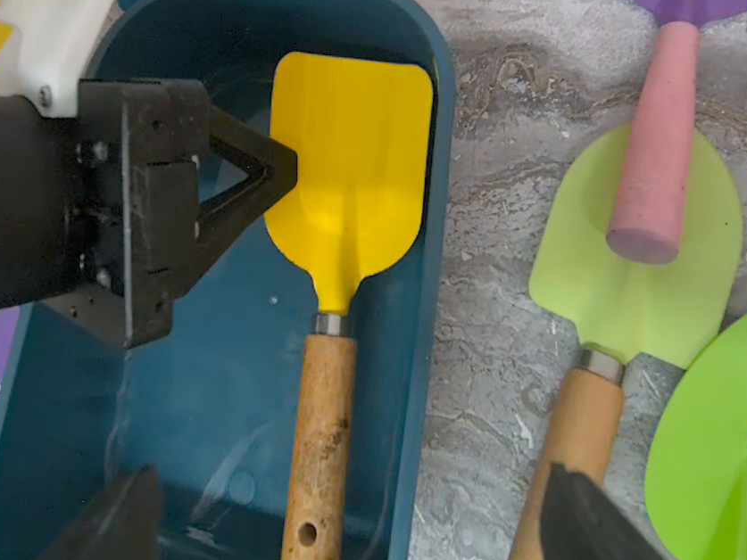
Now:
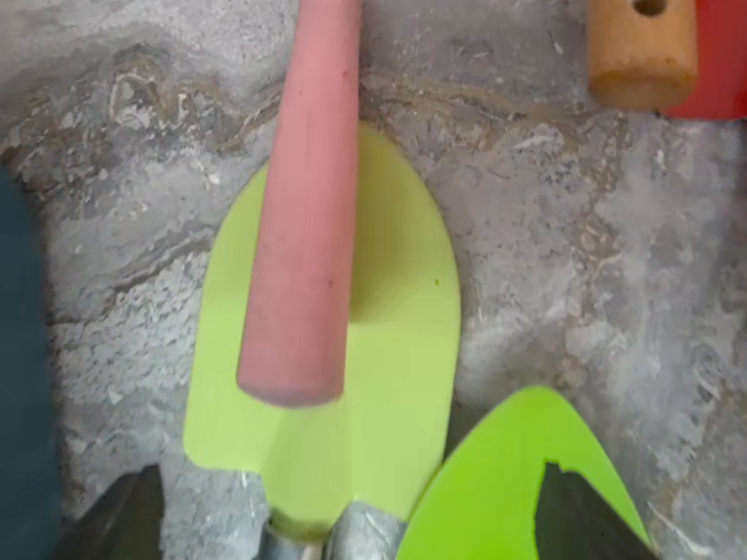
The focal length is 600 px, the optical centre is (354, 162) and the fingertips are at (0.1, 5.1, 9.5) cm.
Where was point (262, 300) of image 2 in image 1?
[640, 185]
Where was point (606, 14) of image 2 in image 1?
out of view
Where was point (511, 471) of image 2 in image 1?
out of view
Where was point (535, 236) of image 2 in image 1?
out of view
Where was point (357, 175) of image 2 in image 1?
[692, 140]
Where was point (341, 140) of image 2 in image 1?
[689, 117]
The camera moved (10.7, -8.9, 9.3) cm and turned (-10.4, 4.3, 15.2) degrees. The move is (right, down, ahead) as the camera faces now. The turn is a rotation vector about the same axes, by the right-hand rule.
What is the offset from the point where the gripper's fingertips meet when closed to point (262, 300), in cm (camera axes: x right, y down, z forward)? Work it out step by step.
Match in image 1: (640, 185)
Lens distortion: small
Corrected for the turn = (640, 185) rotated by (10.4, -4.3, -15.2) degrees = (574, 8)
Parallax in x = 574 - 262 = 312 px
Pixels from centre = 574 - 354 = 220 px
Depth = (focal length * move right - pixels from centre * move ahead) / parallax = (600 * 10.7 - 220 * 9.3) / 312 = (6420 - 2046) / 312 = 4374 / 312 = 14.0 cm
Right of the camera: about -2.1 cm
Down from the camera: about 3.0 cm
Offset = (right, down, depth) - fingertips = (-2.1, 3.0, 14.0) - (0.1, 5.1, 9.5) = (-2.2, -2.1, 4.5) cm
Between the fingers? no
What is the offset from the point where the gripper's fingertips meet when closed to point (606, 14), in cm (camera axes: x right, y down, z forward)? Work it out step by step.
Match in image 1: out of view, so can't triangulate
Depth: about 13.1 cm
Right of the camera: about 5.5 cm
Down from the camera: about -3.0 cm
Offset = (right, down, depth) - fingertips = (5.5, -3.0, 13.1) - (0.1, 5.1, 9.5) = (5.4, -8.1, 3.6) cm
Between the fingers? no
